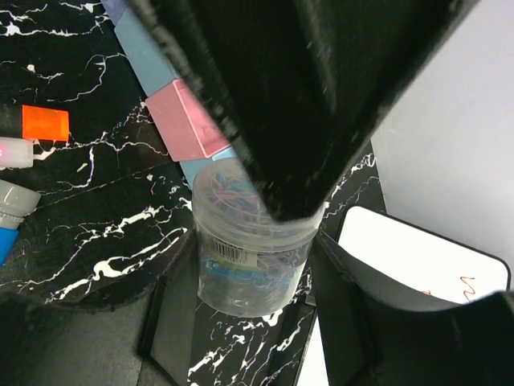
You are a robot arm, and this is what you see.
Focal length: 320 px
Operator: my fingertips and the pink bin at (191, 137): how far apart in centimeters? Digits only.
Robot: 17.5
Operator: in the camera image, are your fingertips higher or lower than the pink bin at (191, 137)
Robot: lower
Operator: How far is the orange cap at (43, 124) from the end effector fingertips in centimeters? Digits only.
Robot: 22.2
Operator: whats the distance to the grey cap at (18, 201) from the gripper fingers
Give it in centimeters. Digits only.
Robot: 20.0
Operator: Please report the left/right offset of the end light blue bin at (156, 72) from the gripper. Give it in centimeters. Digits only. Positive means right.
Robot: -9.5
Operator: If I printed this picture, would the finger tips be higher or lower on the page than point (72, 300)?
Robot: higher
